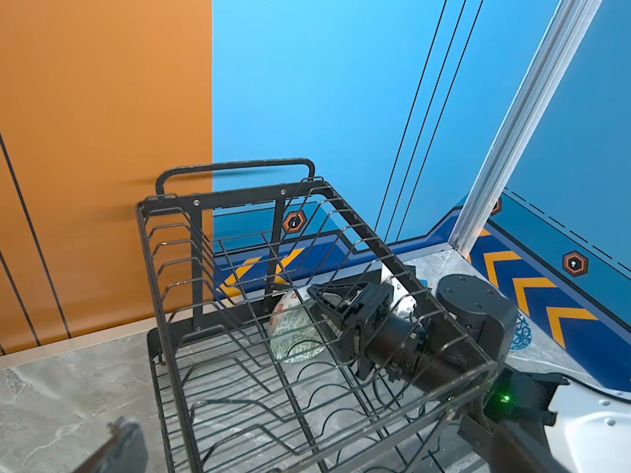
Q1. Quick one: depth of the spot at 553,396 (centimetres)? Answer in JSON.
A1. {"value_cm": 29.8}

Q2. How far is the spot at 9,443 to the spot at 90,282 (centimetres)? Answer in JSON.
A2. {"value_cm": 18.1}

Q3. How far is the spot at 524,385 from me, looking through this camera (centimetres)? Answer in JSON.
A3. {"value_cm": 32.2}

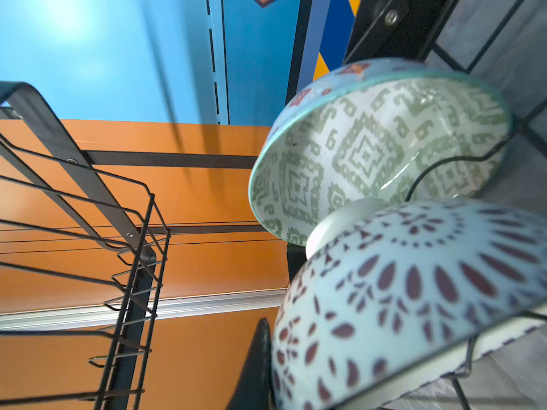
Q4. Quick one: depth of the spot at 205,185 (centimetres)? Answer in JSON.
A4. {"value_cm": 36.9}

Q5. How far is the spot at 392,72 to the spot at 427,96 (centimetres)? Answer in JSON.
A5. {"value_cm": 5.3}

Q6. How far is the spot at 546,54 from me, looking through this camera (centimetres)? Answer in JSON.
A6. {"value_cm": 8.4}

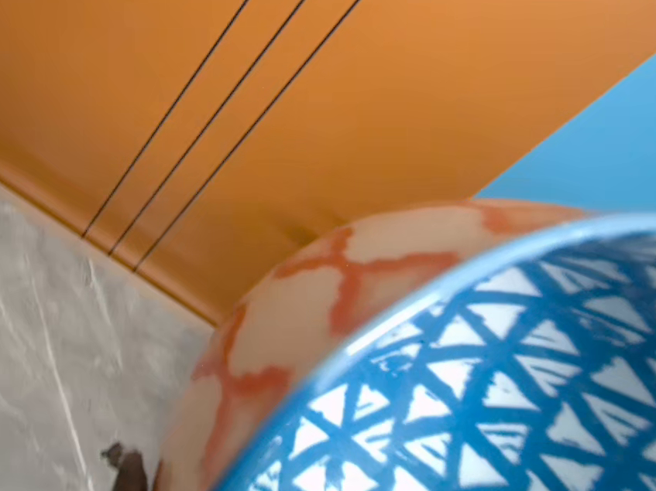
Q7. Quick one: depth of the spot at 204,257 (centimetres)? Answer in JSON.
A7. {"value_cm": 59.2}

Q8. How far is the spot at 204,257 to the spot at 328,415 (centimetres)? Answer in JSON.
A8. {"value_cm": 47.4}

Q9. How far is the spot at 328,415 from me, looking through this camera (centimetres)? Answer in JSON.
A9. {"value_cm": 14.0}

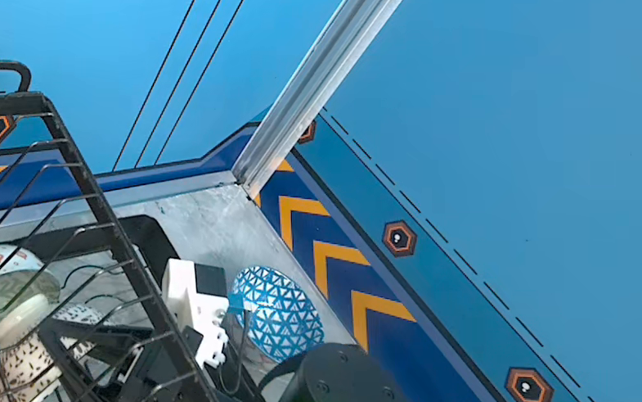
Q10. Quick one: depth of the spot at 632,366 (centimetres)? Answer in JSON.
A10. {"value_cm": 69.1}

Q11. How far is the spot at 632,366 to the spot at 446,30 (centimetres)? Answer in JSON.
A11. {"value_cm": 36.7}

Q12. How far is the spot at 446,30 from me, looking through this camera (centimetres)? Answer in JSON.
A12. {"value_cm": 72.6}

